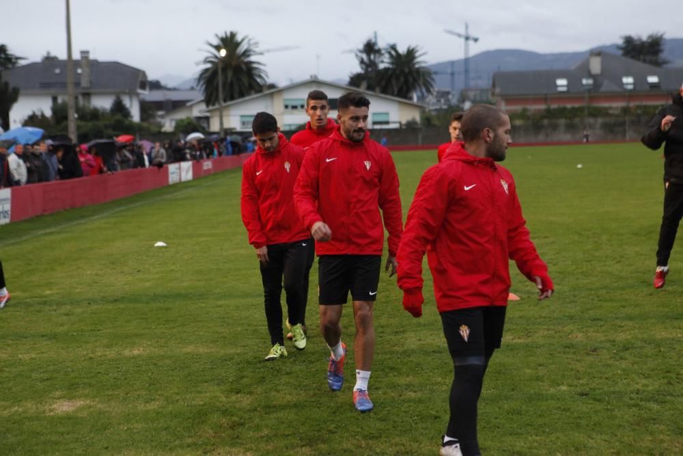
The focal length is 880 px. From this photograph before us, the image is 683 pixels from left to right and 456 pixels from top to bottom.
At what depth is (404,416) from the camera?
18.1ft

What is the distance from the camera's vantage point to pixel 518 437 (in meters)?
5.05

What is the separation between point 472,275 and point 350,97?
1812mm

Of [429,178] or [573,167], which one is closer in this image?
[429,178]

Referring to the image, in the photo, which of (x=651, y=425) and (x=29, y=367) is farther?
(x=29, y=367)

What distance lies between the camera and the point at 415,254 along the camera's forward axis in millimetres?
4527

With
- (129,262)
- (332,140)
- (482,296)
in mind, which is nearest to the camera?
(482,296)

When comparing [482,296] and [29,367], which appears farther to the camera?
[29,367]

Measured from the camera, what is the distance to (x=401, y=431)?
524 centimetres

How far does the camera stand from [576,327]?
309 inches

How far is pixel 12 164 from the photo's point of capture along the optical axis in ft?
67.4

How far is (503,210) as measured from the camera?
15.2ft

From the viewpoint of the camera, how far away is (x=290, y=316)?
24.7ft

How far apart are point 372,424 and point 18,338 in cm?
426

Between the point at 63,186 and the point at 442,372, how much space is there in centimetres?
1883

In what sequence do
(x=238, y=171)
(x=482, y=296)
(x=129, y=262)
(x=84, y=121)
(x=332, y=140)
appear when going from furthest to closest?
1. (x=84, y=121)
2. (x=238, y=171)
3. (x=129, y=262)
4. (x=332, y=140)
5. (x=482, y=296)

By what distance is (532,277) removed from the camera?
478 cm

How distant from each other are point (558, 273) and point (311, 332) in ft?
12.9

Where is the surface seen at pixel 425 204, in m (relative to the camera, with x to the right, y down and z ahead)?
(0.44, -0.12, 4.53)

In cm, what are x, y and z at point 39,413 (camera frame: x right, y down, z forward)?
(-201, 123, 584)

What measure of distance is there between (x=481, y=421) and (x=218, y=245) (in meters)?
10.1

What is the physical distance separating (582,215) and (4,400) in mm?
13366

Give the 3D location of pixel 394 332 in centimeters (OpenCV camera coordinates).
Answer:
(48, 96, 802)
